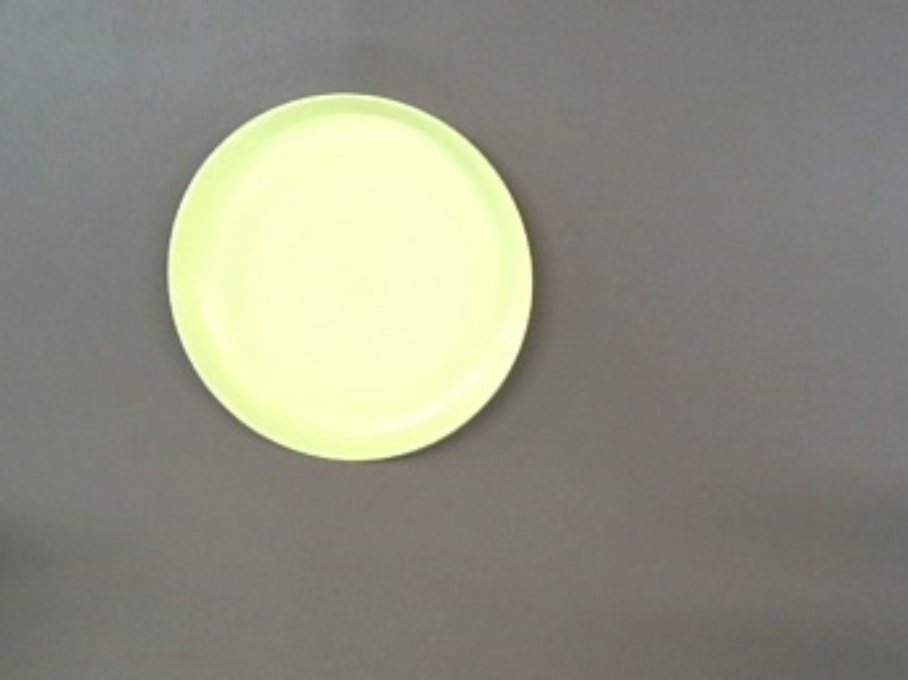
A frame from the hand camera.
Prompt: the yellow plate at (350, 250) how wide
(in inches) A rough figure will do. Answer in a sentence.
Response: The estimated width of the yellow plate at (350, 250) is 7 inches.

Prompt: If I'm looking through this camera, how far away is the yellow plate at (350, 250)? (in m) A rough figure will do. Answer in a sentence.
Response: The yellow plate at (350, 250) has a depth from the camera of 0.53 metres.

